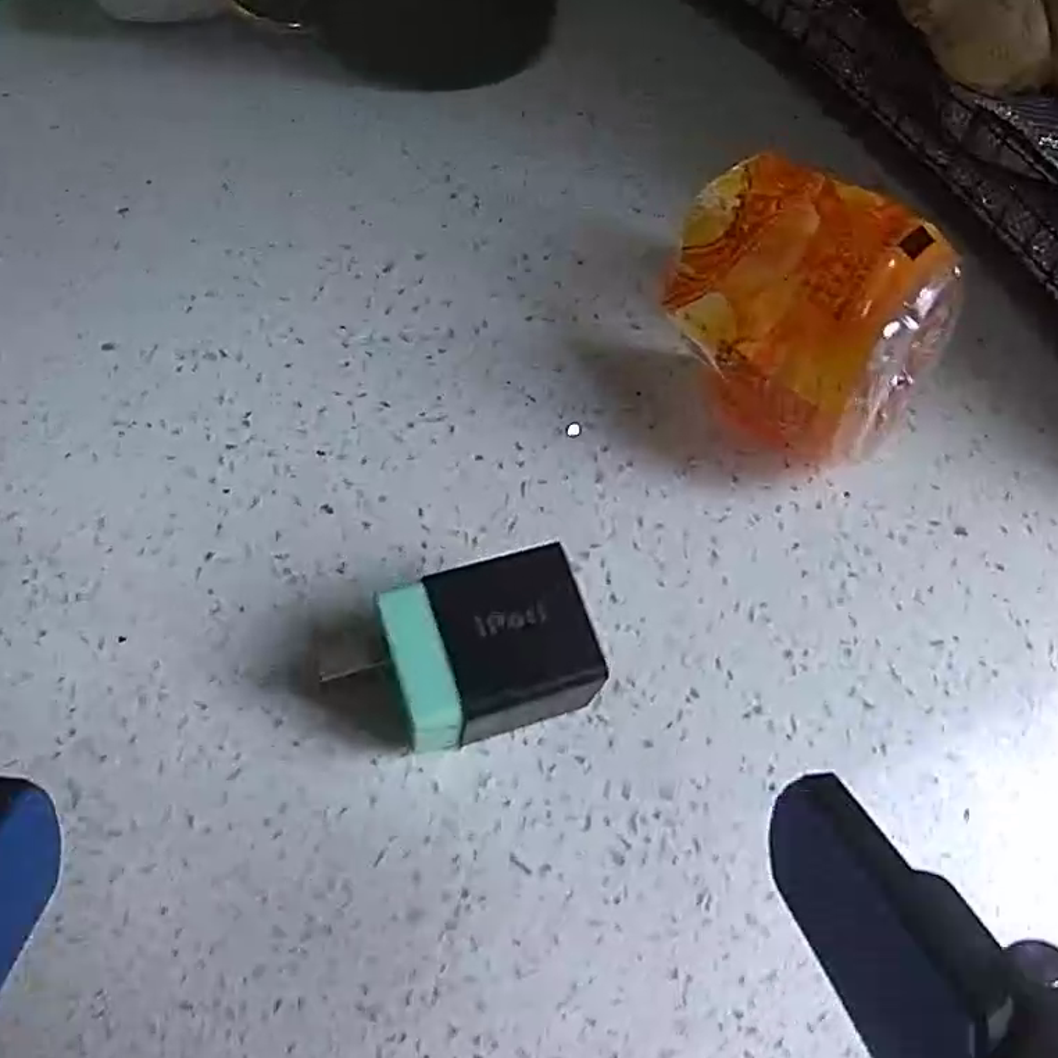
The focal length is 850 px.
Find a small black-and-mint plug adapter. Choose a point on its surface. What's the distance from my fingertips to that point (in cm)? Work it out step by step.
Where the fingertips would meet: pixel (422, 768), depth ≈ 12.9 cm
Small black-and-mint plug adapter: pixel (492, 647), depth ≈ 13.8 cm
Forward = object depth - fingertip depth = 13.8 - 12.9 = 0.9 cm
Right of the fingertips ≈ 1.2 cm
Down from the fingertips ≈ -1.8 cm
Straight-line distance = sqrt(forward^2 + right^2 + down^2) = sqrt(0.9^2 + 1.2^2 + (-1.8)^2) = 2.3 cm
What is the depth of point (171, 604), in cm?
17.2
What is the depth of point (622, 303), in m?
0.21
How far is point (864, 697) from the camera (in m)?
0.17
